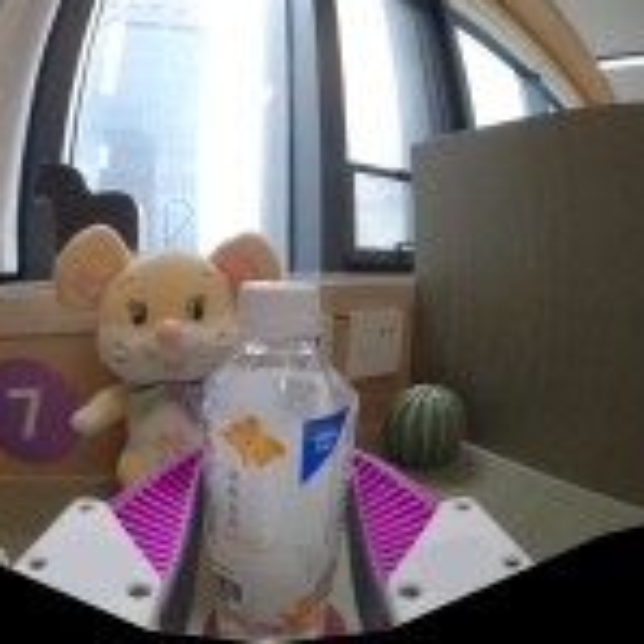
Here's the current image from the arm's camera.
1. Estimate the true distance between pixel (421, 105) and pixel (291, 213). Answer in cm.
77.3 centimeters
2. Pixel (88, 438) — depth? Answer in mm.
322 millimeters
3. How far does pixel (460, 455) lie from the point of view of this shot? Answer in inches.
16.7 inches
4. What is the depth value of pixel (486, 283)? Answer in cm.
42.0 centimeters
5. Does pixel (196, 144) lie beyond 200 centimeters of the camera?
no
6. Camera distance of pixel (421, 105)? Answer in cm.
132.4 centimeters
